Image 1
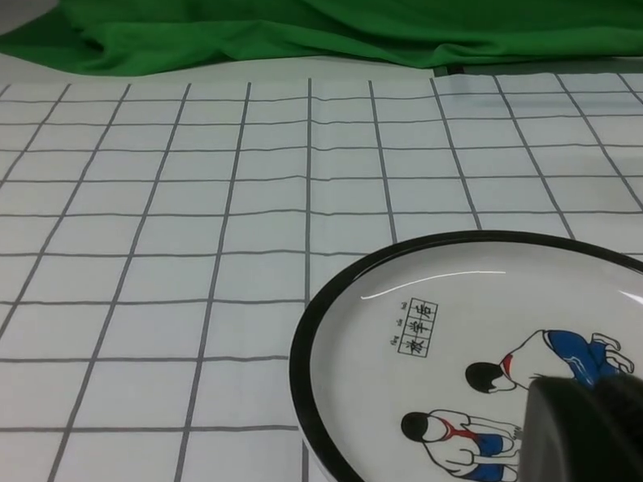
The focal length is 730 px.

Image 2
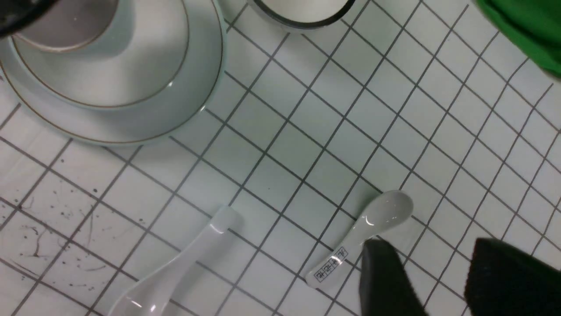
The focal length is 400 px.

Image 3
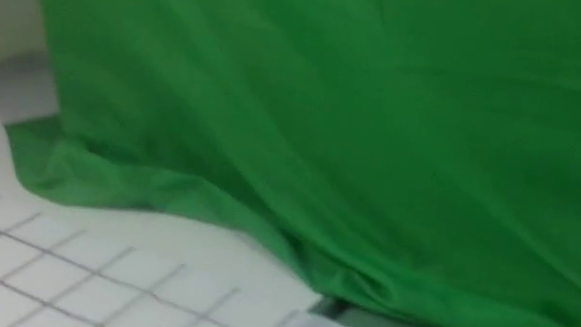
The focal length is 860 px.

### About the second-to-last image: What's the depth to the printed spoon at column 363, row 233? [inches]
Approximately 16.0 inches.

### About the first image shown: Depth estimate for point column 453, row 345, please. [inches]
Approximately 12.6 inches.

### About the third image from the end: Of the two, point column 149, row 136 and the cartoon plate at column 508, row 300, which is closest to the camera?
The cartoon plate at column 508, row 300.

